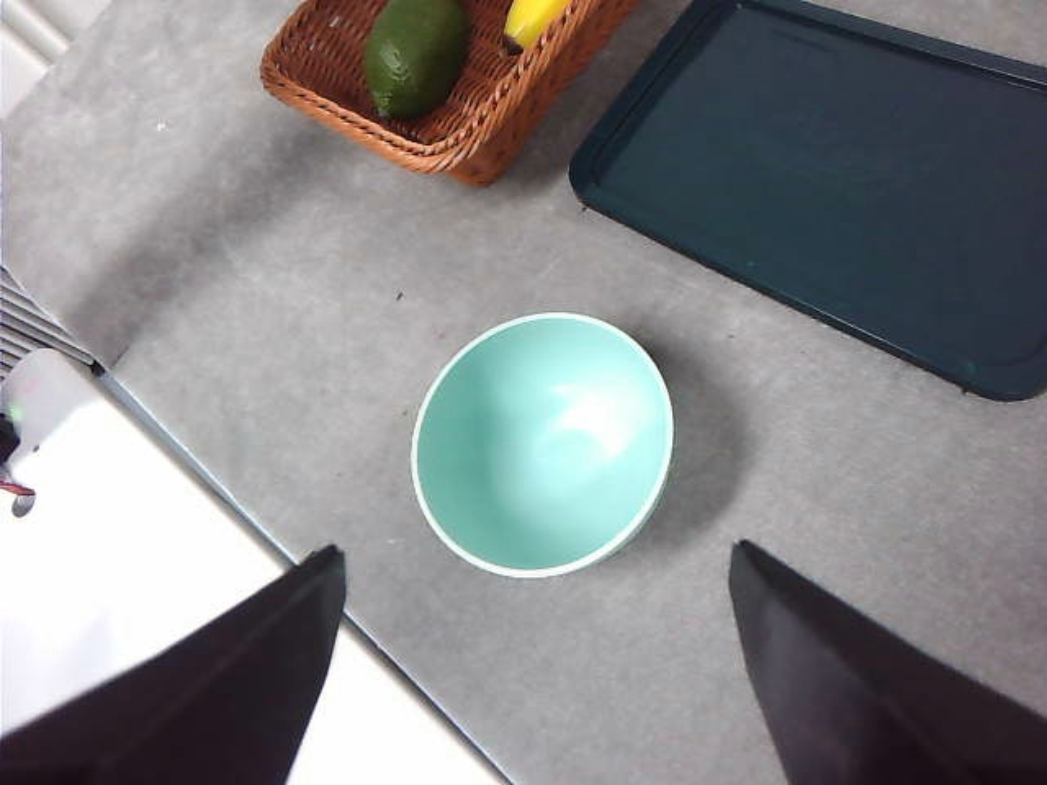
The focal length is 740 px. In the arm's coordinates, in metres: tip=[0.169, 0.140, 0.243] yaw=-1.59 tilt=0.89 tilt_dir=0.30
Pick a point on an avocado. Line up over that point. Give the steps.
Avocado: pixel (413, 54)
Spot straight below the gripper: (724, 684)
Gap right in the picture ~ -0.136 m
Gap up in the picture ~ 0.344 m
Picture right, in the arm's axes = (cos(yaw), sin(yaw)) = (cos(-1.59), sin(-1.59)) = (-0.019, -1.000)
Picture up, in the arm's axes = (-sin(yaw), cos(yaw)) = (1.000, -0.019)
Move = gap right * picture right + gap up * picture up = -0.136 * (-0.019, -1.000) + 0.344 * (1.000, -0.019) = (0.347, 0.129) m
Target = tip + move = (0.169, 0.140) + (0.347, 0.129) = (0.516, 0.269) m
Length of the move = sqrt(0.347**2 + 0.129**2) = 0.370 m
Lined up already (within 0.02 m)? 0.370 >= 0.02, so no
